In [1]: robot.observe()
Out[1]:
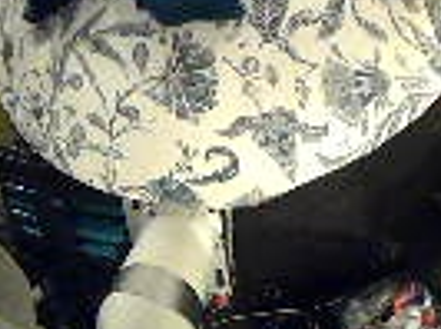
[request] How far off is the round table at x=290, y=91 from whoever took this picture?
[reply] 26.5 centimetres from the camera.
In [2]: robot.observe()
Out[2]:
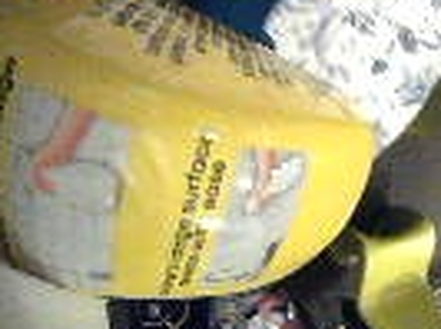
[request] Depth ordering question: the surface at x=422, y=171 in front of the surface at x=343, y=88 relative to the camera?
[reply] no
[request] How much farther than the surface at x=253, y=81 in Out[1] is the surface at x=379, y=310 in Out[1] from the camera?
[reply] The gap is 65.8 centimetres.
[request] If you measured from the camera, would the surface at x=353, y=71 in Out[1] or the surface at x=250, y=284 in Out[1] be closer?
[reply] The nearer one is the surface at x=353, y=71 in Out[1].
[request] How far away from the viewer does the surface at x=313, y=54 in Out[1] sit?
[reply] Estimated at 24.9 centimetres.
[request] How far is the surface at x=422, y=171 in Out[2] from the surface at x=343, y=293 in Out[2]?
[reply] Somewhere around 114.6 centimetres.
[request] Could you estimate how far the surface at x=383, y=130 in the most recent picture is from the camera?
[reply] Depth: 36.5 centimetres.
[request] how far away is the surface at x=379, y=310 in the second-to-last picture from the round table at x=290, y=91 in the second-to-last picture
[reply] Around 117.1 centimetres, point to point.
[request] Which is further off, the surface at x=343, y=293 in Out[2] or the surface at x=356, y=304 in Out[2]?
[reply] The surface at x=343, y=293 in Out[2] is the farther one.
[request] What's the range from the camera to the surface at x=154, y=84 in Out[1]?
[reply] It's 28.8 centimetres away.
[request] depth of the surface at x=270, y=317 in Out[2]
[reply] Estimated at 122.1 centimetres.
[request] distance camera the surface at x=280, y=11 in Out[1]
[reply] Somewhere near 24.4 centimetres.
